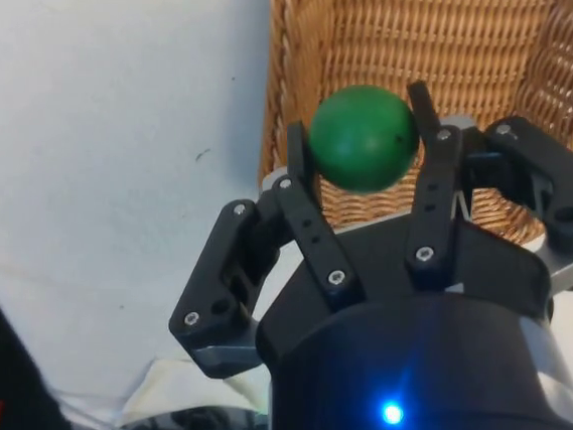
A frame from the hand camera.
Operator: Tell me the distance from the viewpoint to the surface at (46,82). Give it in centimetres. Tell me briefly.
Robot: 41.7 centimeters or so.
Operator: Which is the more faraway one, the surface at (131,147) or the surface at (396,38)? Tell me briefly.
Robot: The farther one is the surface at (131,147).
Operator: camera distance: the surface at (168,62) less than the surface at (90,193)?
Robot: yes
